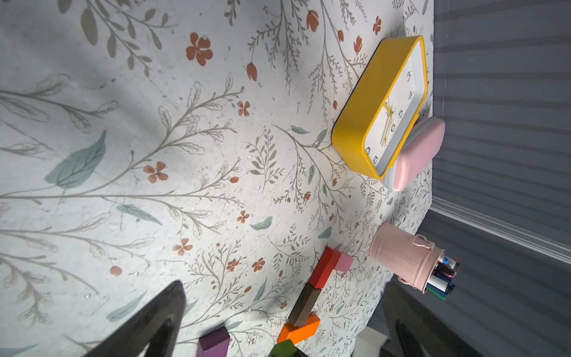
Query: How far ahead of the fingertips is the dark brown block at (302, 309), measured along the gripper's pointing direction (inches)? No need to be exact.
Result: 5 inches
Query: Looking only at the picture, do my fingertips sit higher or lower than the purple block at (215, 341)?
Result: higher
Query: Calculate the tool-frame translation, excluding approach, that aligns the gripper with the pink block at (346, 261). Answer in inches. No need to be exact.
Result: 4 inches right; 7 inches down
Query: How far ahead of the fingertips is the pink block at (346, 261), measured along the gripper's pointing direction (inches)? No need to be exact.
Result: 7 inches
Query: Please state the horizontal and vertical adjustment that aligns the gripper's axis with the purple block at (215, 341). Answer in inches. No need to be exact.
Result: 3 inches left; 5 inches down
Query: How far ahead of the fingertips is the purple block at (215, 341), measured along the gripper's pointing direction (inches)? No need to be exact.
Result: 2 inches
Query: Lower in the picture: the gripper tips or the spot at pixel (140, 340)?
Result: the spot at pixel (140, 340)
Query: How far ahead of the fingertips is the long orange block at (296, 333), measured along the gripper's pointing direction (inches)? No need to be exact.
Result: 4 inches
